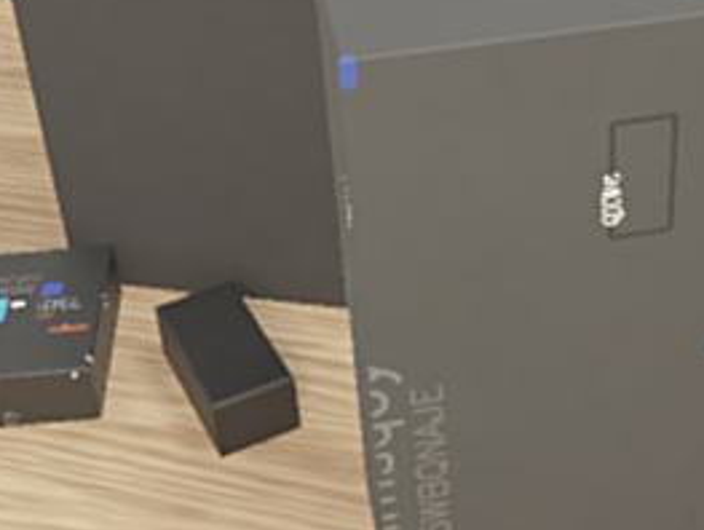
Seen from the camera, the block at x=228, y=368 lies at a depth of 21.9 inches.
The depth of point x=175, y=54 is 22.2 inches.
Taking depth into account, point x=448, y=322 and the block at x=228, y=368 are 6.1 inches apart.
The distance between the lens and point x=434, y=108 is 14.9 inches.
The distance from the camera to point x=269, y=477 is 21.6 inches.
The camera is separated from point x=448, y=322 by 16.6 inches.
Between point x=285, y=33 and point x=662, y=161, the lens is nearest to point x=662, y=161.
